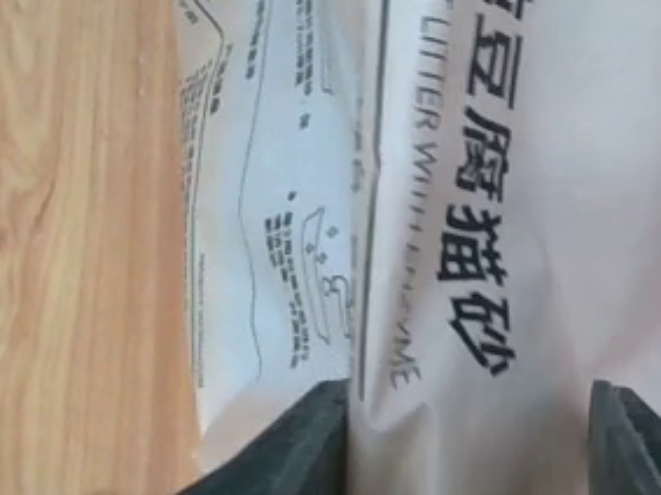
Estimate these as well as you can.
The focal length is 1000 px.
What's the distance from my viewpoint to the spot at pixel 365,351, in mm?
132 mm
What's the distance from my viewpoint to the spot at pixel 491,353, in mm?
136 mm
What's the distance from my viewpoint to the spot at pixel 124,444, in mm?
312 mm
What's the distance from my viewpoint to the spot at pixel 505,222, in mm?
139 mm
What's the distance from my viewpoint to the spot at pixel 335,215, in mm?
166 mm
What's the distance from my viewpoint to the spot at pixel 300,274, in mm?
172 mm
